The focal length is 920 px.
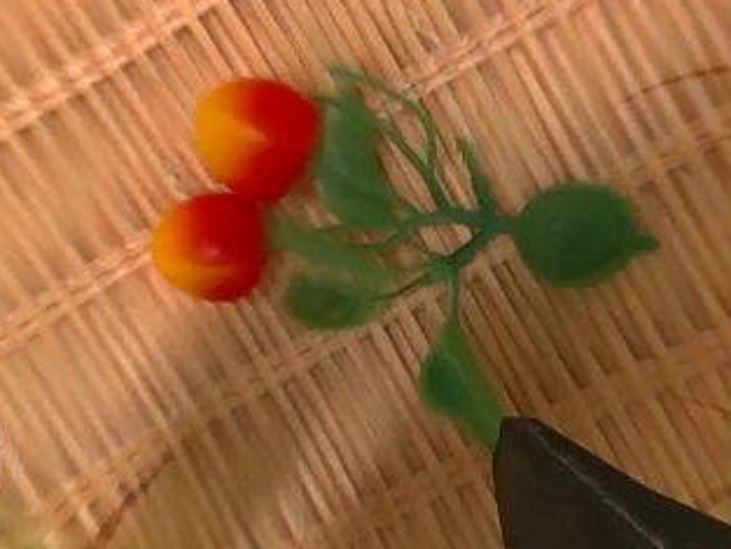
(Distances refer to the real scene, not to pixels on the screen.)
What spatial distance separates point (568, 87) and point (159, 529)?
127 mm

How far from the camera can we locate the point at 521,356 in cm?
19.7

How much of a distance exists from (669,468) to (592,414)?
0.059 feet

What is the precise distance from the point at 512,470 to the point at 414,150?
7.7 centimetres

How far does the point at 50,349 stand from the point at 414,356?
0.263 ft

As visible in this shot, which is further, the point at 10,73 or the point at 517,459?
the point at 10,73

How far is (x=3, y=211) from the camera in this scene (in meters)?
0.190

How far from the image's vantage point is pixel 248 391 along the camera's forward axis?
0.199 metres

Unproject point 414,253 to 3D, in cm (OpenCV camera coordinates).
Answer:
(1.0, -0.4, 19.5)

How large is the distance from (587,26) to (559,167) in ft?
0.090

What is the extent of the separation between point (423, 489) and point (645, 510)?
9.9cm

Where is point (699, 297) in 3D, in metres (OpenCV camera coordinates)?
(0.064, 0.005, 0.185)

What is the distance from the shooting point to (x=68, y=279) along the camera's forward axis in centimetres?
19.6

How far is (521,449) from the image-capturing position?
0.448 ft

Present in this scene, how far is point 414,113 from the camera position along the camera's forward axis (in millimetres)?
192

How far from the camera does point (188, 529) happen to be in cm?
19.7

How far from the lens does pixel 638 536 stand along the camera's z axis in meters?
0.094

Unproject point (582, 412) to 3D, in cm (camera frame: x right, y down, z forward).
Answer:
(4.5, 2.9, 19.4)

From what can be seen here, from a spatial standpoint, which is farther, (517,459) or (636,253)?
(636,253)

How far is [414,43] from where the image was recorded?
0.624 feet

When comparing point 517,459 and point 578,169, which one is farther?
point 578,169
